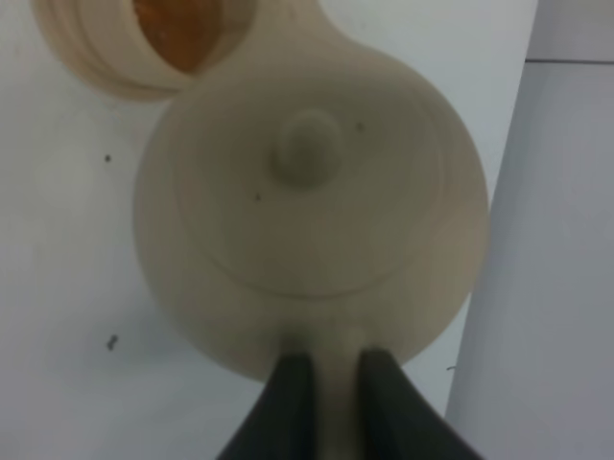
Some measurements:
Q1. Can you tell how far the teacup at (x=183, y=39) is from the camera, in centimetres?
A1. ~21.5 cm

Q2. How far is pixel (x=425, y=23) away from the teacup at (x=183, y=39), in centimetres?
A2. ~16.7 cm

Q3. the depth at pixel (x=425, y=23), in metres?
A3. ~0.331 m

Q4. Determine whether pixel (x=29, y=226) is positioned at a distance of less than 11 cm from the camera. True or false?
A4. false

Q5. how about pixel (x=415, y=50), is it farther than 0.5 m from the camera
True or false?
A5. false

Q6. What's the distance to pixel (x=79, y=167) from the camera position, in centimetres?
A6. ~21.3 cm

